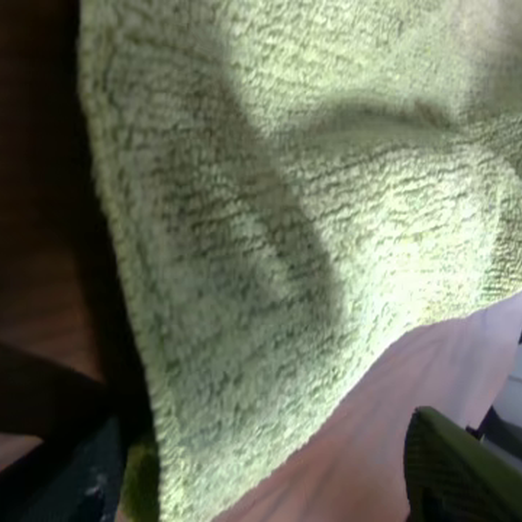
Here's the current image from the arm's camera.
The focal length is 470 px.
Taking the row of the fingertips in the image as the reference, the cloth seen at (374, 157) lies above it.
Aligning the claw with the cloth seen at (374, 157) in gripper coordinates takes 3.0 cm to the right and 4.4 cm up.
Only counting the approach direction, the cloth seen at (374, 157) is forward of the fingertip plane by 4.8 cm.
